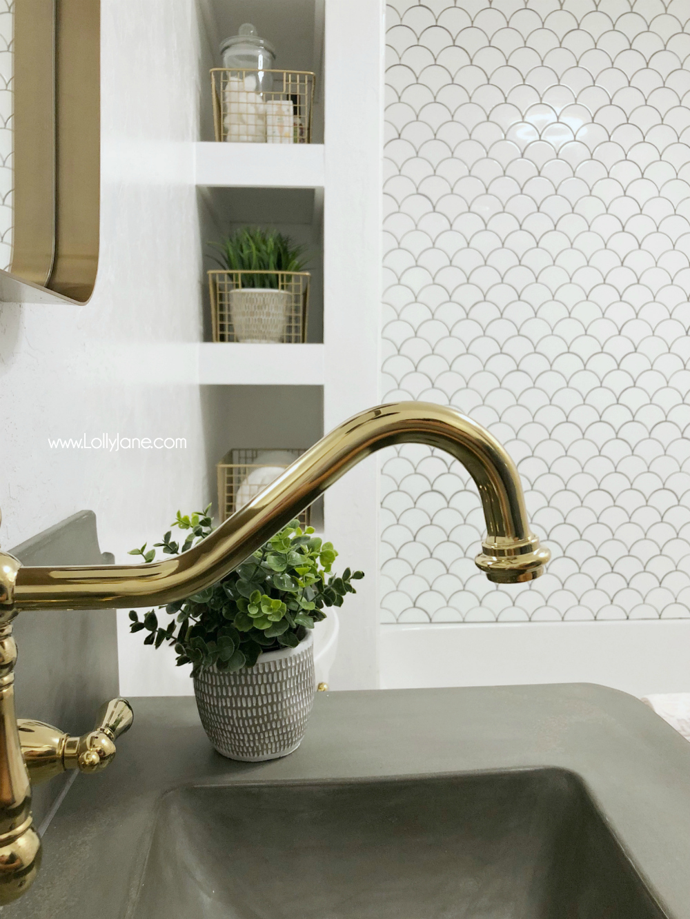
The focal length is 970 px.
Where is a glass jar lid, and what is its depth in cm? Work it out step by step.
Pixel: (248, 39)
Opposite edges: (222, 41), (272, 45)
Apparent size = sqrt((272 - 222)^2 + (45 - 41)^2) = 50 px
True size: about 10.3 cm
Depth = focal length * true size / apparent size = 970 * 10.3 / 50 = 199.8 cm
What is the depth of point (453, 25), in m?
2.523
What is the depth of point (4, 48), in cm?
107.2
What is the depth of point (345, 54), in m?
1.892
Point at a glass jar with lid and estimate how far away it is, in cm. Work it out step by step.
Pixel: (250, 58)
Opposite edges: (239, 27), (266, 91)
Apparent size = sqrt((266 - 239)^2 + (91 - 27)^2) = 69 px
True size: about 14.1 cm
Depth = focal length * true size / apparent size = 970 * 14.1 / 69 = 198.2 cm
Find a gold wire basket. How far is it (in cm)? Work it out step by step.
Pixel: (262, 105)
Opposite edges: (214, 102), (312, 109)
Apparent size = sqrt((312 - 214)^2 + (109 - 102)^2) = 98 px
True size: about 20.1 cm
Depth = focal length * true size / apparent size = 970 * 20.1 / 98 = 198.9 cm
